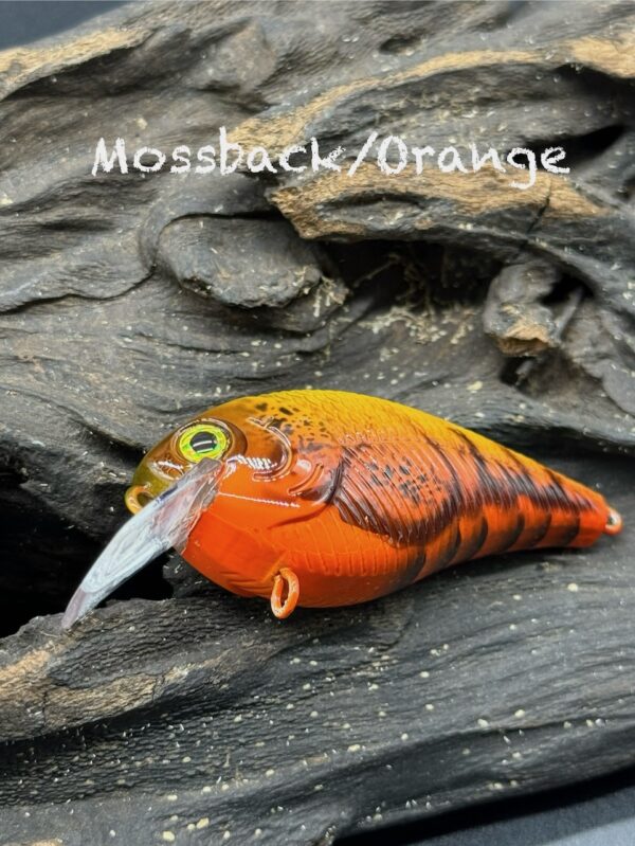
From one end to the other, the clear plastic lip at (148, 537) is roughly 3 cm.
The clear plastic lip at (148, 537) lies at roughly 17 cm from the camera.
